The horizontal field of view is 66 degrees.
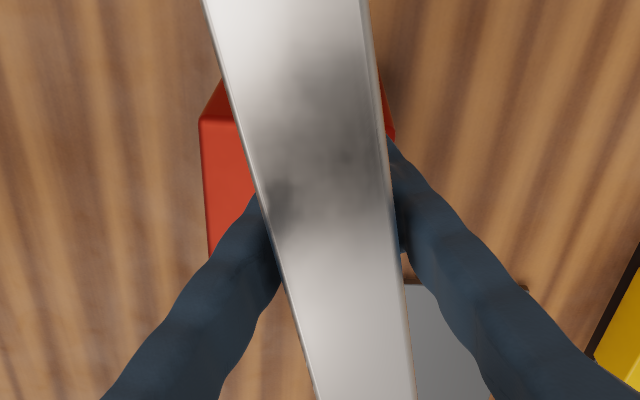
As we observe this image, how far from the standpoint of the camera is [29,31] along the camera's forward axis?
0.902 feet

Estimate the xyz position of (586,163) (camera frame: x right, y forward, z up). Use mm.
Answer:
(169, 313, 23)

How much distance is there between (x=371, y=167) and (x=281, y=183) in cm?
2.0

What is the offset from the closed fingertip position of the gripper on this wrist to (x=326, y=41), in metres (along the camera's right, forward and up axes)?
(-0.006, -0.086, 0.016)

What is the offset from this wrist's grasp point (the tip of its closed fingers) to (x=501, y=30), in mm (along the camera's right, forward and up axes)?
(92, 94, 79)

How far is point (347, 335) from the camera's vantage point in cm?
13.1

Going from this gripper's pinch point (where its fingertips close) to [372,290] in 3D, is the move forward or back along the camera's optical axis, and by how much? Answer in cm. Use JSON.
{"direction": "back", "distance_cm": 5.4}

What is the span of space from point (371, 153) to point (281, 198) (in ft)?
0.073

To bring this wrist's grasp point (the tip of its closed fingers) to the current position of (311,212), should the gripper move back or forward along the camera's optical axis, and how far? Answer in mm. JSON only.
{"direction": "back", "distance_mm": 66}

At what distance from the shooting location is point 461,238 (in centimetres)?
11.2

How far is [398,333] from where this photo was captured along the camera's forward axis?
0.130m

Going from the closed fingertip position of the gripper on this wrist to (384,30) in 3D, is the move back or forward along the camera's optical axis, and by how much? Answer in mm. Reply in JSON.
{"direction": "forward", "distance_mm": 95}

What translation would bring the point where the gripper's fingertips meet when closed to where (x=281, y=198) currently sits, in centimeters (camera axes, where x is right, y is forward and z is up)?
(-1.6, -6.8, -1.3)

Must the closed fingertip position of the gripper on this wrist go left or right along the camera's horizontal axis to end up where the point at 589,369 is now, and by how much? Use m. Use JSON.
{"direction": "right", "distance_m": 0.035}

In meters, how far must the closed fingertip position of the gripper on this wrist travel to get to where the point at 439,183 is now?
0.162

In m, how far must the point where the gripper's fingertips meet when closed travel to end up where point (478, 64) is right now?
0.147

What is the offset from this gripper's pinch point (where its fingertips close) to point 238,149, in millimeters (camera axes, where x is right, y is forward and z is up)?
(-41, 24, 7)

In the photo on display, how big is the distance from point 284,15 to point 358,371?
0.097 metres

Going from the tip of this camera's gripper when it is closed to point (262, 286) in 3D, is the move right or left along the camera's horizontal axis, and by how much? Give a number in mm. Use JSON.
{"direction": "left", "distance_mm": 23}

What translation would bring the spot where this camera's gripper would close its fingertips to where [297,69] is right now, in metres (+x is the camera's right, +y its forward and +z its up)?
(-0.012, -0.083, 0.011)
